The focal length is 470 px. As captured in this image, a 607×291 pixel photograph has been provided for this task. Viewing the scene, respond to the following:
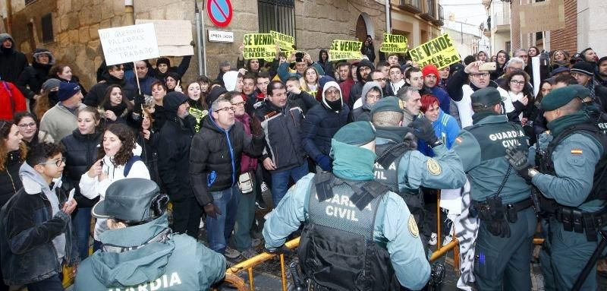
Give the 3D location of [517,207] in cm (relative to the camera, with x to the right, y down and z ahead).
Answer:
(172, 50, 381)

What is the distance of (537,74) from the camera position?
25.2 feet

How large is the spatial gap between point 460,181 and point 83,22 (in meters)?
11.2

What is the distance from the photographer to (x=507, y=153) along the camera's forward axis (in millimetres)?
3711

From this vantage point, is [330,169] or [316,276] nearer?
[316,276]

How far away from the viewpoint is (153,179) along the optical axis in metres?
5.21

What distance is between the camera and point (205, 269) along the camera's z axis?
2268 millimetres

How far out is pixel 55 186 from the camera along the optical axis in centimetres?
404

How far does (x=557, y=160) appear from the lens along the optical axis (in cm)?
351

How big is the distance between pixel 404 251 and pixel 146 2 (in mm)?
9131

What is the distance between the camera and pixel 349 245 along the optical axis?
257 cm

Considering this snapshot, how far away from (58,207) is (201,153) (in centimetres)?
146

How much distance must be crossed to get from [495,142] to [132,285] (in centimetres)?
292

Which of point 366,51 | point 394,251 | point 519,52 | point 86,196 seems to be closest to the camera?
point 394,251

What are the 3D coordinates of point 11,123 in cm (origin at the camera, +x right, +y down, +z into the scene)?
(-261, -20, 424)

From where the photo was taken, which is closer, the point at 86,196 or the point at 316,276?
the point at 316,276

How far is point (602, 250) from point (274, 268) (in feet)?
9.85

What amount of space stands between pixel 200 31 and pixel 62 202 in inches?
232

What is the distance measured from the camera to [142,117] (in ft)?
18.9

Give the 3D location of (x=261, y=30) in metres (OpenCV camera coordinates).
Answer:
(-0.99, -2.70, 11.15)

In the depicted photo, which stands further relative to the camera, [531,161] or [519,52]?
[519,52]

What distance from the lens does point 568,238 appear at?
3.59 metres

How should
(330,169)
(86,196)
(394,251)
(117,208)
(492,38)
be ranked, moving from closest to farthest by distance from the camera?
1. (117,208)
2. (394,251)
3. (86,196)
4. (330,169)
5. (492,38)
